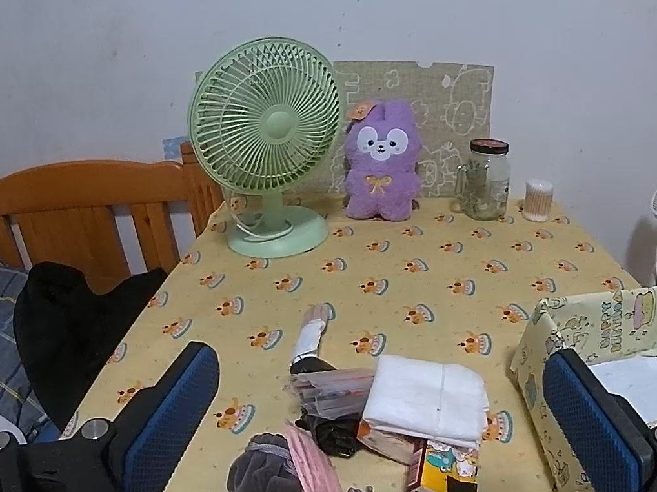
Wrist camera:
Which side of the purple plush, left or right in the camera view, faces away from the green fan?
right

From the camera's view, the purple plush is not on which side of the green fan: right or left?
left

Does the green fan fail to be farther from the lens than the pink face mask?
no

